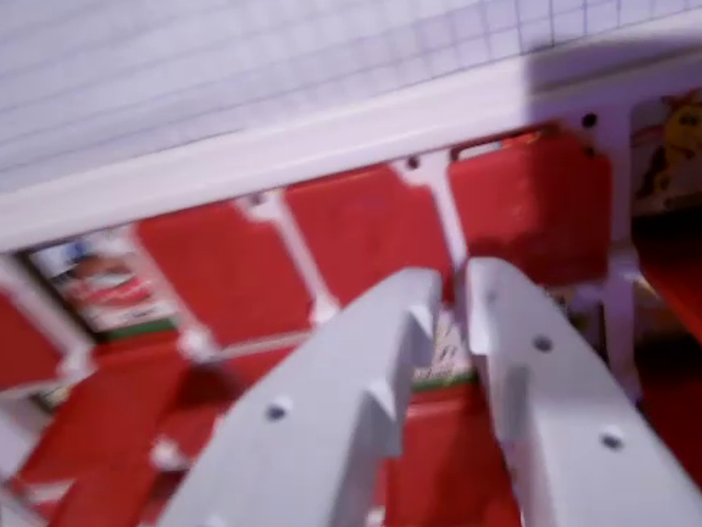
The real-world width of the red board at pixel (534, 197) is close to 3 cm.
